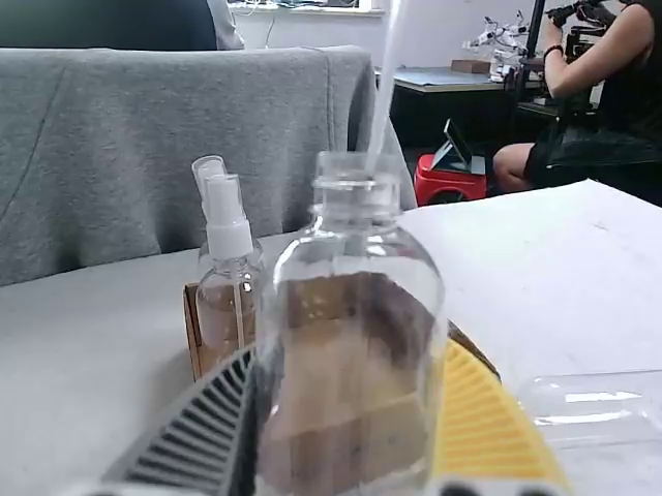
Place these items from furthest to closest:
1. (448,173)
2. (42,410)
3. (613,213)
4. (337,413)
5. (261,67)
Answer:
1. (448,173)
2. (613,213)
3. (261,67)
4. (42,410)
5. (337,413)

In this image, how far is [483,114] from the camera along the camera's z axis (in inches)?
85.83

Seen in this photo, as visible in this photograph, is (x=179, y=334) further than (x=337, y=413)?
Yes

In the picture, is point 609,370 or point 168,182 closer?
point 609,370

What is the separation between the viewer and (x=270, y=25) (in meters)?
2.622

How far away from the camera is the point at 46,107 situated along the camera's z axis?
0.381 metres

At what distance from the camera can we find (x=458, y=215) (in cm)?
59.1

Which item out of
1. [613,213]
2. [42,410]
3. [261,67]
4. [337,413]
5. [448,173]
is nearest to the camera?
[337,413]

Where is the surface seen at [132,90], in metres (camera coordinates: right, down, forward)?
(-0.170, -0.138, 0.401)

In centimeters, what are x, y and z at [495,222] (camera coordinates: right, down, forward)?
(19.8, -3.5, 56.4)

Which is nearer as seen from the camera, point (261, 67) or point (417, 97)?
point (261, 67)

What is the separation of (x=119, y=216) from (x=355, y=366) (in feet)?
1.423

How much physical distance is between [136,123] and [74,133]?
0.165 ft

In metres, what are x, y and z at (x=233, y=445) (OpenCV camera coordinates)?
(-0.018, 0.035, 0.086)

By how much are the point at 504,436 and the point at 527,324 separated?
329 mm

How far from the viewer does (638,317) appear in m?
0.387

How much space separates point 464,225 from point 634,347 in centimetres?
24.5

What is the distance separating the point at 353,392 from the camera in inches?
3.62

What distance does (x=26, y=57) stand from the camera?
0.357m

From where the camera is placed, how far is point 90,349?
35.7 centimetres

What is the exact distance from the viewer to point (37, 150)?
1.309 ft

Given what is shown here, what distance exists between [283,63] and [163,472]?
0.436 metres

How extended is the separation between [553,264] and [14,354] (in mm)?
482
